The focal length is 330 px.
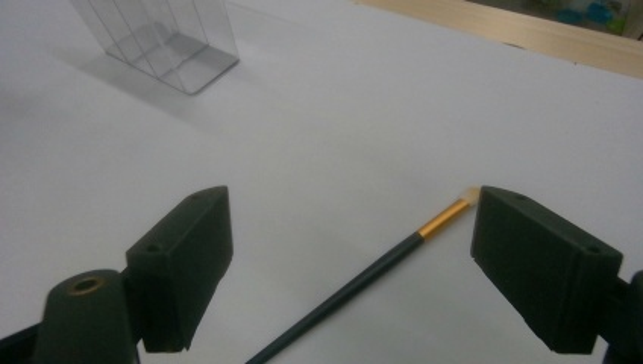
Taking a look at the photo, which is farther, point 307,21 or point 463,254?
point 307,21

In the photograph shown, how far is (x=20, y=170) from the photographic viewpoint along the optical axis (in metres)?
0.228

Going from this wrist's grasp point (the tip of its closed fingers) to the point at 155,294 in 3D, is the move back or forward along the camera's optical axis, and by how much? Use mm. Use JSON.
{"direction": "back", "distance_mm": 48}

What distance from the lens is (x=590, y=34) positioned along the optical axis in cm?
30.8

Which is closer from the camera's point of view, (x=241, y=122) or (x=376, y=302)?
(x=376, y=302)

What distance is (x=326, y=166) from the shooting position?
0.217 meters

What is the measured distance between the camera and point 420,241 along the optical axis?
179mm

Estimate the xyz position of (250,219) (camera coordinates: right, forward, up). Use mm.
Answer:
(-42, 198, -22)

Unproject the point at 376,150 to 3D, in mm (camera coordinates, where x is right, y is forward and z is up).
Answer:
(38, 221, 21)

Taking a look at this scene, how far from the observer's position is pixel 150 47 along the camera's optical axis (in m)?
0.240

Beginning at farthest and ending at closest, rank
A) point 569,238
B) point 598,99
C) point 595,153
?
point 598,99
point 595,153
point 569,238

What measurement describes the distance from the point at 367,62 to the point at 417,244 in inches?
6.56

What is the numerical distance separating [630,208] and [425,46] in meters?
0.186

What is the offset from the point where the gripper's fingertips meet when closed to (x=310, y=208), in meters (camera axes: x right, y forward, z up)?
(-0.015, 0.087, -0.010)

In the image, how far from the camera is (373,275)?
17.0 centimetres

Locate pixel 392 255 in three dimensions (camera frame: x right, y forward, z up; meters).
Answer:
(0.038, 0.174, -0.039)

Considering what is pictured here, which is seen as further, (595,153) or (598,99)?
(598,99)

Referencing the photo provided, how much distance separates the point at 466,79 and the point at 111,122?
27.6 cm

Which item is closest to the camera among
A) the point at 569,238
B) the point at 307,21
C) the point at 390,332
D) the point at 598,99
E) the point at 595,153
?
the point at 569,238

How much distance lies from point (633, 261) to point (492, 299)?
7.6cm

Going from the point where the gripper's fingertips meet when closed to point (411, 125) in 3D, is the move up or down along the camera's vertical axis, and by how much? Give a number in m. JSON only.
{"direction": "up", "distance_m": 0.046}

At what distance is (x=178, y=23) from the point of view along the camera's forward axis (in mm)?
224

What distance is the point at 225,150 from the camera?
9.03 inches

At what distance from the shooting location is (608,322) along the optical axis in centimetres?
6.3

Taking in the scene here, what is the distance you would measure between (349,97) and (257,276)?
149 millimetres

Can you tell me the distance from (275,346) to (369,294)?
0.052 meters

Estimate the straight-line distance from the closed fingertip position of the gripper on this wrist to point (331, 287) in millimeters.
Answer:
77
